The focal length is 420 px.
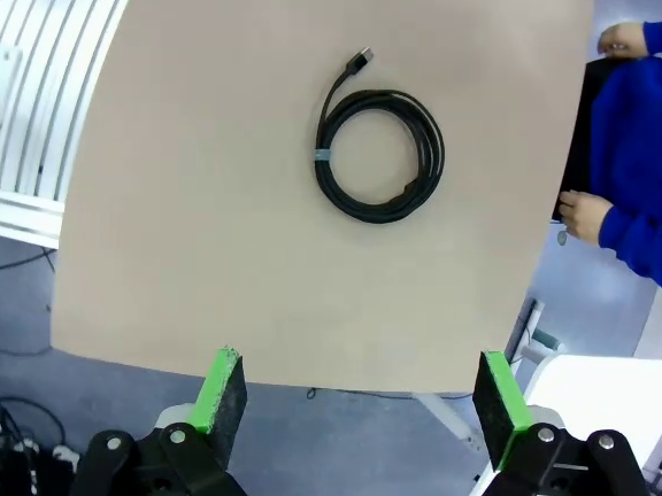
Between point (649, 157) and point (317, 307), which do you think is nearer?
point (317, 307)

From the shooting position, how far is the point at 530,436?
3.45 inches

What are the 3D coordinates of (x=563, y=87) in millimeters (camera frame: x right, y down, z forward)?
(333, -234, 505)

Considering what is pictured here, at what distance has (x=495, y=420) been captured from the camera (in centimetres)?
10.9

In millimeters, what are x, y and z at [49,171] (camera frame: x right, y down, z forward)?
(-358, -99, 440)

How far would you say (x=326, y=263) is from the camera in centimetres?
43.9

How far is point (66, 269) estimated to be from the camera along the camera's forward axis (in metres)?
0.343

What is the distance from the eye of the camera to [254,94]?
372mm

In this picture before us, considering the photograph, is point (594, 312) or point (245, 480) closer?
point (245, 480)

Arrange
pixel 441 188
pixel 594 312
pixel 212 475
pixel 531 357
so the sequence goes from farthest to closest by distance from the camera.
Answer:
pixel 594 312 > pixel 531 357 > pixel 441 188 > pixel 212 475

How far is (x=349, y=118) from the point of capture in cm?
41.0

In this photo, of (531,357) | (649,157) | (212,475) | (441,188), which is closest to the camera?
(212,475)

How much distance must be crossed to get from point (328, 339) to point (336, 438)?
1.298 metres

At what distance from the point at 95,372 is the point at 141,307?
1093 mm

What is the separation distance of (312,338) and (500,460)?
0.362 metres

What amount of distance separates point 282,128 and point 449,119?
0.642 ft

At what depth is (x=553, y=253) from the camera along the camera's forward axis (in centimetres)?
183.2

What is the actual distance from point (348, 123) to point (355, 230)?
4.43 inches

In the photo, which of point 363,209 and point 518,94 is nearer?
point 363,209

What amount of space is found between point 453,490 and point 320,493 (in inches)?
33.12

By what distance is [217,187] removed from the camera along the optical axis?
14.99 inches

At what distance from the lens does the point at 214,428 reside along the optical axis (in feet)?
0.331

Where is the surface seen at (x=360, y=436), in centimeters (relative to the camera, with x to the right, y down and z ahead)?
(11.8, 79.0, 161.8)
